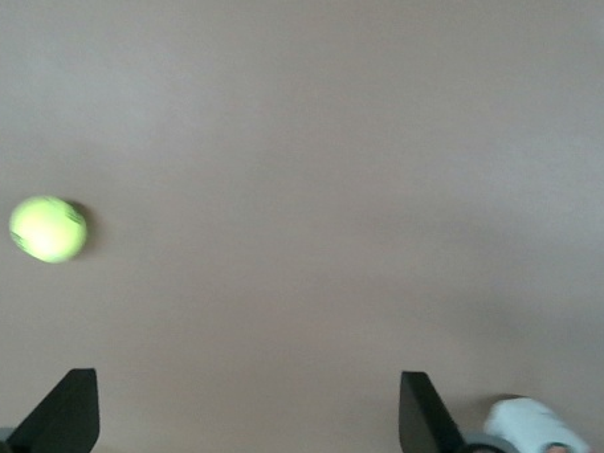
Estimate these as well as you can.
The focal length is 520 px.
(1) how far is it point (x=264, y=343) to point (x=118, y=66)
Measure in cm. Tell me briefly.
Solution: It comes to 35.6 centimetres.
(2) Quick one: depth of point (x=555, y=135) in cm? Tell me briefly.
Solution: The camera is 57.7 centimetres from point (x=555, y=135).
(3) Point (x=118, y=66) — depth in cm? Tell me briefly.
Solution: It's roughly 55.6 centimetres from the lens.
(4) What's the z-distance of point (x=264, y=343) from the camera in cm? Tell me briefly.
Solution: Its depth is about 60.4 centimetres.
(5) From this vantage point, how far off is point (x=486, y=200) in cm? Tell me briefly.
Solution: Around 58.5 centimetres.
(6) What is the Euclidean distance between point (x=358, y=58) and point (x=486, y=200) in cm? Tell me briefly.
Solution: Around 21.4 centimetres.
